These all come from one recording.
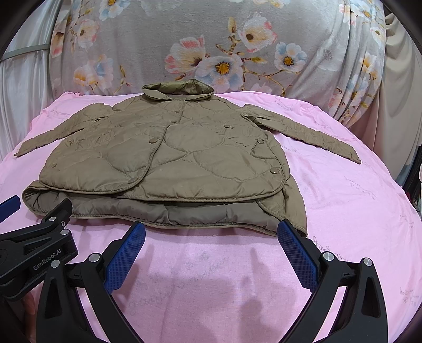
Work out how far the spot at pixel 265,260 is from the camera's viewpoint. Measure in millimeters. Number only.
204
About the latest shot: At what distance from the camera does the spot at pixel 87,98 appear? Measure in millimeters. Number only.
561
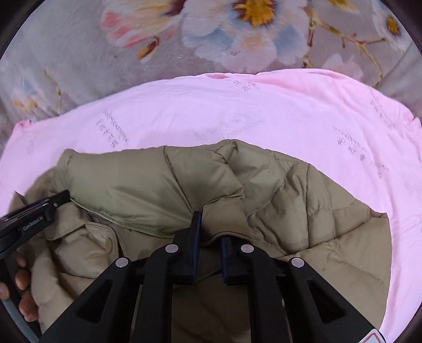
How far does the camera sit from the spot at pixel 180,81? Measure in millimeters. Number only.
245
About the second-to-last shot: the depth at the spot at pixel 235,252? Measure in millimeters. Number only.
211
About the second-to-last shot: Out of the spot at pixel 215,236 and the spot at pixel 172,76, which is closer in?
spot at pixel 215,236
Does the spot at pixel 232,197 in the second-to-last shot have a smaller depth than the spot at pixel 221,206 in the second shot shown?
no
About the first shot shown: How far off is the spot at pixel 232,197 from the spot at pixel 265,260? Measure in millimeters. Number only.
107
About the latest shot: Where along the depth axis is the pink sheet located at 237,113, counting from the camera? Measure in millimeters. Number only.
191
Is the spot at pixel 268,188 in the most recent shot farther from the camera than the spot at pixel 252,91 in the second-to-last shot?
no
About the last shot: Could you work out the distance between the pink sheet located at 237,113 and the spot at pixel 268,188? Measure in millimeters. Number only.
112
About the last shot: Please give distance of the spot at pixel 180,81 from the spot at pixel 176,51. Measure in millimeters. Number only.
61
